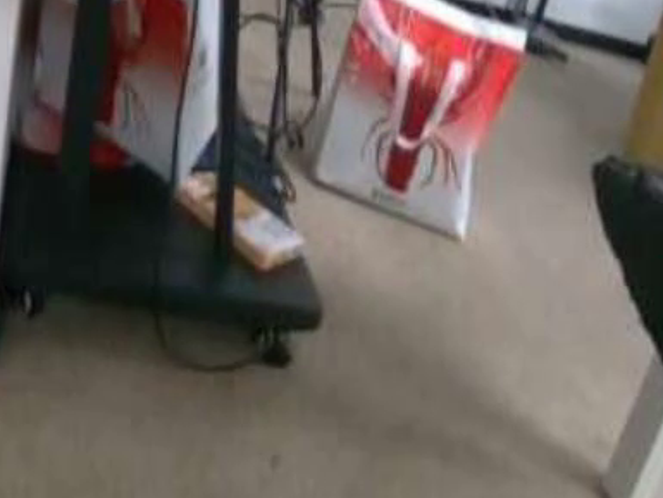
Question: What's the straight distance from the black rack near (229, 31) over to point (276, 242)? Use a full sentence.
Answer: The distance from the black rack near (229, 31) to point (276, 242) is 23.4 centimetres.

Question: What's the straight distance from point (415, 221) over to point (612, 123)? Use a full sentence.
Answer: The distance from point (415, 221) to point (612, 123) is 121.3 centimetres.

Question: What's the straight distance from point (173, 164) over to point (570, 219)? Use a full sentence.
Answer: The distance from point (173, 164) to point (570, 219) is 102.7 centimetres.

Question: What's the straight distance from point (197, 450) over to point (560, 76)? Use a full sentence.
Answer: The distance from point (197, 450) to point (560, 76) is 219.5 centimetres.

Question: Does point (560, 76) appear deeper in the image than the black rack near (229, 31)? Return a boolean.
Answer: True

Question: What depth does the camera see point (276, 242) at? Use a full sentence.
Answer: Point (276, 242) sits 110.7 centimetres from the camera.

